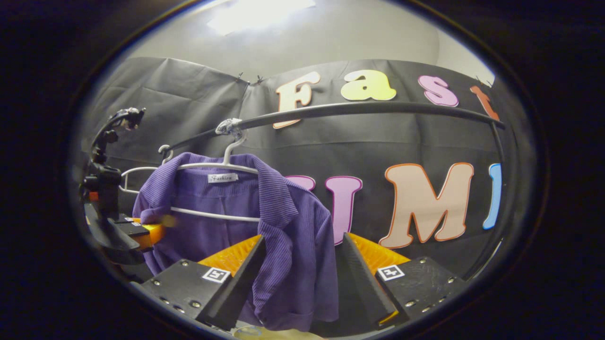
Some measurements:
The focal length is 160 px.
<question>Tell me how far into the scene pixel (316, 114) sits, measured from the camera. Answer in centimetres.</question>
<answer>18.7 centimetres</answer>
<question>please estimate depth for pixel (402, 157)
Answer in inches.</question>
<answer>15.7 inches</answer>
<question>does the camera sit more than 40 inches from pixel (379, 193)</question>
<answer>No</answer>
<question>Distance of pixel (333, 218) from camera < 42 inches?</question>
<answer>Yes</answer>
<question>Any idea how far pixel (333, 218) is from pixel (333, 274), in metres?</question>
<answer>0.235 metres</answer>
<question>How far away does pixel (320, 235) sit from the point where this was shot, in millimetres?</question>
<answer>270 millimetres</answer>
